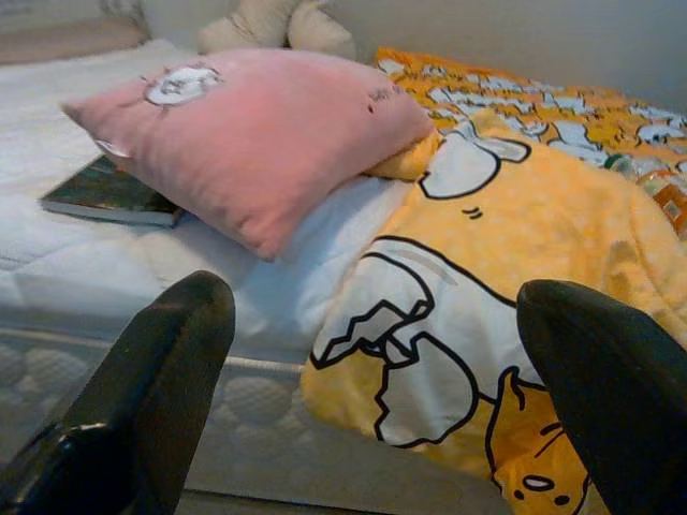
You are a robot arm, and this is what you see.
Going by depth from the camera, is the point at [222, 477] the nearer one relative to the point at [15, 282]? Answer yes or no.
No.
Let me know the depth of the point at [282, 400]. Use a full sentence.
In this image, the depth of the point at [282, 400] is roughly 432 millimetres.
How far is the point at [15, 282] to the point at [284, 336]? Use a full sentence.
The segment joining the point at [15, 282] and the point at [284, 336] has a length of 262 millimetres.
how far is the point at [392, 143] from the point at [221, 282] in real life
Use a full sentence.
Measured in 3D, the distance from the point at [221, 282] to the point at [392, 143] is 476 millimetres.
